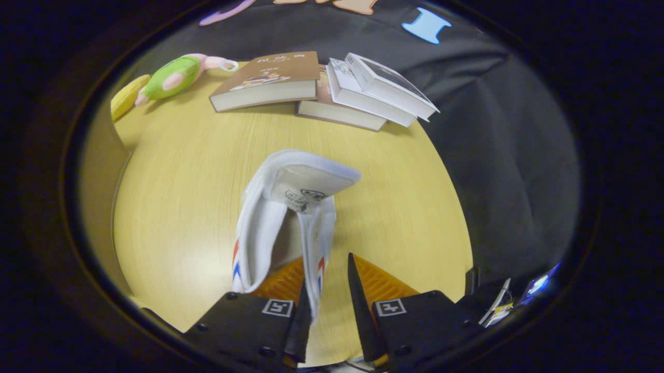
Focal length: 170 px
Measured from the camera, the spot at pixel column 400, row 265 is 213 mm away.
The z-distance from the camera to the spot at pixel column 365, row 68 is 236 mm.
Relative to the camera, the spot at pixel column 231, row 146 sits at a depth of 195 mm.
